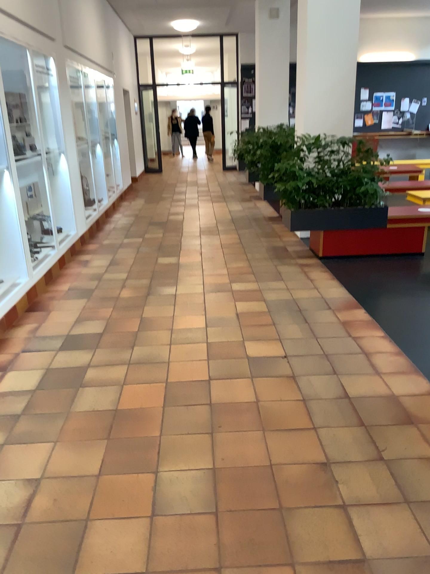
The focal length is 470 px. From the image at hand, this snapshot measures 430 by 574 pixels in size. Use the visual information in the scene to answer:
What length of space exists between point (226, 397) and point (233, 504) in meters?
0.79

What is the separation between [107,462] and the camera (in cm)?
216

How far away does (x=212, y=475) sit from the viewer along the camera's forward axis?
6.75 feet

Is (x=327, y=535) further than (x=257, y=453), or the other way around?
(x=257, y=453)

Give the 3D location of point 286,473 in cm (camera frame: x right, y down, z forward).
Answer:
(31, 83, 205)

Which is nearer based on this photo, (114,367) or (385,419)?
(385,419)

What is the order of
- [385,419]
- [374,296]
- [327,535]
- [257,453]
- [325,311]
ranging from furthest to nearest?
[374,296] → [325,311] → [385,419] → [257,453] → [327,535]

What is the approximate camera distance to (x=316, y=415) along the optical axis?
8.05ft

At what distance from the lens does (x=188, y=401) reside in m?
2.61

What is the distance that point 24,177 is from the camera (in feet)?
13.6

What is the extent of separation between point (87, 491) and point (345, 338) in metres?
1.99

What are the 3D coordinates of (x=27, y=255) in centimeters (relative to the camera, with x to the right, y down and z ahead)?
(-166, -22, 422)

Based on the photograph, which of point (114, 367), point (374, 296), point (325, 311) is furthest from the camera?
point (374, 296)

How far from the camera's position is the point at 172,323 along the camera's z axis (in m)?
3.61

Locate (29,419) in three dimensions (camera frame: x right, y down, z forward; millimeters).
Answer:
(-975, 730, 2500)

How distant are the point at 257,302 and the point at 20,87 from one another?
8.73 feet

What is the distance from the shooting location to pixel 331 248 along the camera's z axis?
16.2 ft

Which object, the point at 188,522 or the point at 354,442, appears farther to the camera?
the point at 354,442

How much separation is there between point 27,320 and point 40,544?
7.34 feet

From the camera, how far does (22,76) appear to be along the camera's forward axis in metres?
4.02

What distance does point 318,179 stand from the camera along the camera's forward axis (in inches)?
195

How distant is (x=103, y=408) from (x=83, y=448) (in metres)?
0.33

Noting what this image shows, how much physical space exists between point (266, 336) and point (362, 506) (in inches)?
61.8
